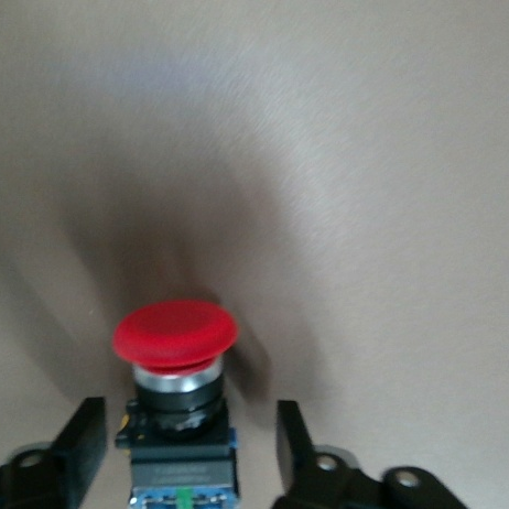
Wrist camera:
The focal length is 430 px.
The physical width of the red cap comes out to 3.8 centimeters.
